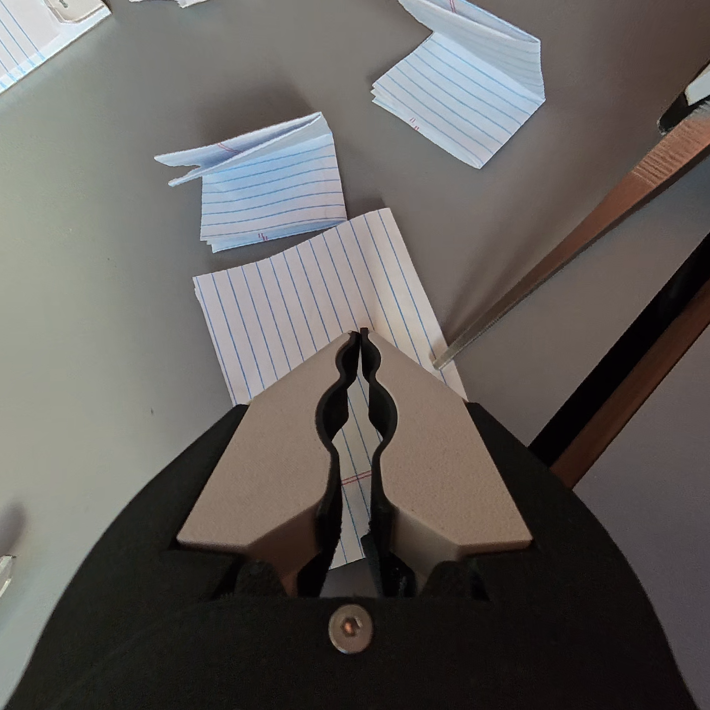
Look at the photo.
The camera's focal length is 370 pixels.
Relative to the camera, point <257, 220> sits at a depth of 174 mm.
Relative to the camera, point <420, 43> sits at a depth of 186 mm.
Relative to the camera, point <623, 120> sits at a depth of 163 mm.
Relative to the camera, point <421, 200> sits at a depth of 167 mm.
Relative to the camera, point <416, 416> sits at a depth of 91 mm.
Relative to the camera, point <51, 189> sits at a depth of 193 mm.
